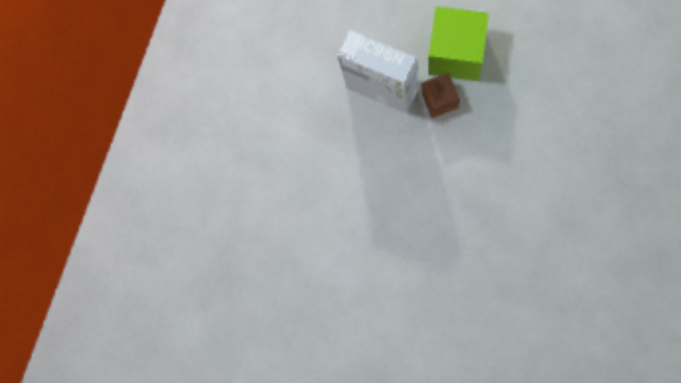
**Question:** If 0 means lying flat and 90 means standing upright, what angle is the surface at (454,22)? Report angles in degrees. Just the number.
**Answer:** 0

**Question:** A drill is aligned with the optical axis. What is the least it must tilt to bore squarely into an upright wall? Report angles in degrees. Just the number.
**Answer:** 76

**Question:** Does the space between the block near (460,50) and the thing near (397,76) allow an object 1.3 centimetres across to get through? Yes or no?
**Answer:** Yes

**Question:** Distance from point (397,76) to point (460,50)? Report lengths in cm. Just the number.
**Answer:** 8.4

